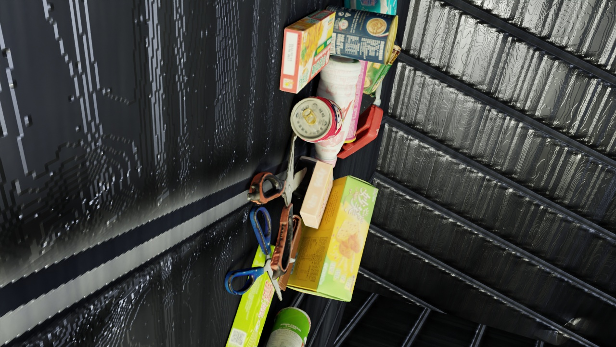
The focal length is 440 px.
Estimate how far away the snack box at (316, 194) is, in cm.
72.0
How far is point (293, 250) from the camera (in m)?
0.739
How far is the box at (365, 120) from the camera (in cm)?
100.2
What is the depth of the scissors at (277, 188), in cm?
61.0
